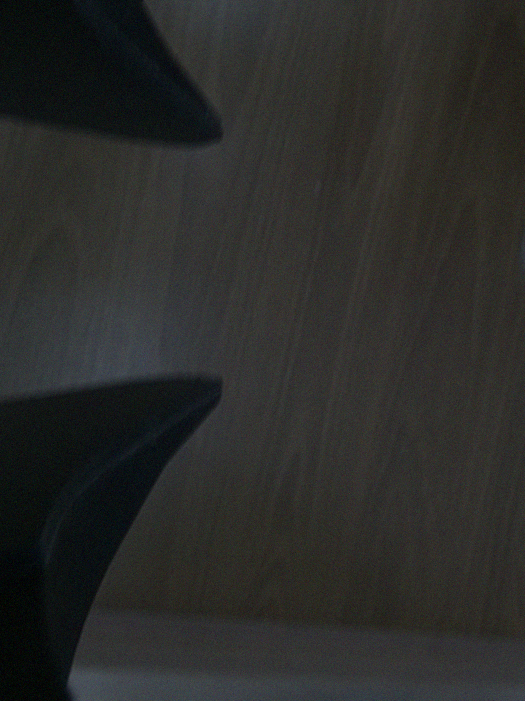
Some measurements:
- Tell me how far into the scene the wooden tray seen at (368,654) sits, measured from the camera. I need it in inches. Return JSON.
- {"estimate_in": 14.7}
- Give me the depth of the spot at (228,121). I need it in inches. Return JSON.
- {"estimate_in": 13.6}
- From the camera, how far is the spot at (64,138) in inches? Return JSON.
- {"estimate_in": 12.9}
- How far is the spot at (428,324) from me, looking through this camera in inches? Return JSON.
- {"estimate_in": 15.2}
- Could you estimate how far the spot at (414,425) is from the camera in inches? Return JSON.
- {"estimate_in": 15.5}
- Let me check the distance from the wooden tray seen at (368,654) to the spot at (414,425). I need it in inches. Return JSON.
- {"estimate_in": 4.8}
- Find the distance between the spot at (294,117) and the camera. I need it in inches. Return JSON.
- {"estimate_in": 13.9}
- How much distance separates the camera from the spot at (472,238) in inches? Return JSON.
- {"estimate_in": 15.2}
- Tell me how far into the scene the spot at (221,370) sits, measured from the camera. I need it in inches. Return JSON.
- {"estimate_in": 14.3}
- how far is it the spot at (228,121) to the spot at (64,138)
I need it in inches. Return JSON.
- {"estimate_in": 3.2}
